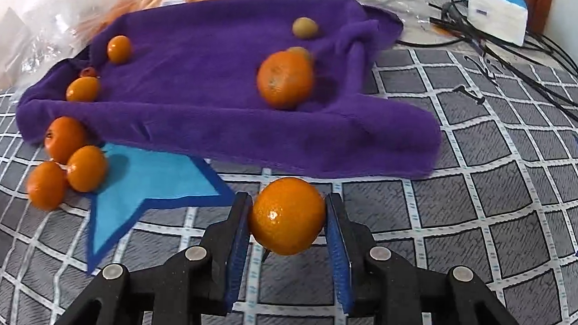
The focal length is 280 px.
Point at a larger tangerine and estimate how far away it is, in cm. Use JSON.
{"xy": [285, 80], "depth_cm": 18.5}
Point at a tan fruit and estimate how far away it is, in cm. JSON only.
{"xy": [305, 28], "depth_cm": 26.8}
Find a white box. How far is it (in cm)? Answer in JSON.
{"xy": [497, 10], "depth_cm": 26.1}
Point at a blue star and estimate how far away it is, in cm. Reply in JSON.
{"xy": [143, 180], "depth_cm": 17.4}
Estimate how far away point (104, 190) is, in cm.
16.8
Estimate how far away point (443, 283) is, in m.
0.065
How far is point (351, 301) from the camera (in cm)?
6.5
